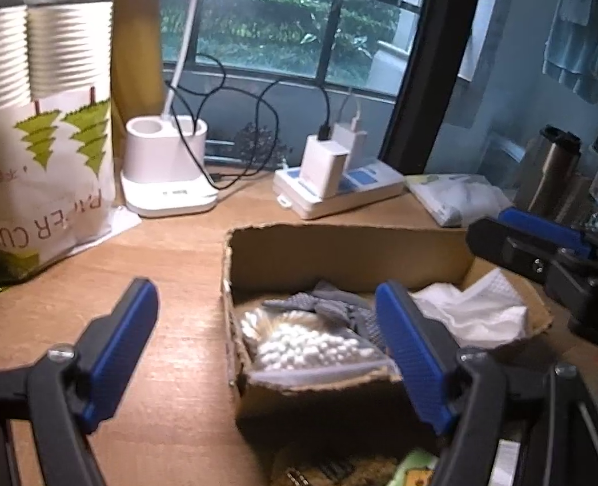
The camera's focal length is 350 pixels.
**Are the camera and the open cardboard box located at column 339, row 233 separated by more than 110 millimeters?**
yes

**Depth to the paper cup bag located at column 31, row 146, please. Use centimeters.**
17.6

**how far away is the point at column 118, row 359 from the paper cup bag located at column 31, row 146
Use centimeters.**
18.5

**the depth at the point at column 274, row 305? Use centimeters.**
23.7

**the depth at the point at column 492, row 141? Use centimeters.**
210.1

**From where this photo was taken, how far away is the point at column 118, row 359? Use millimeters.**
81

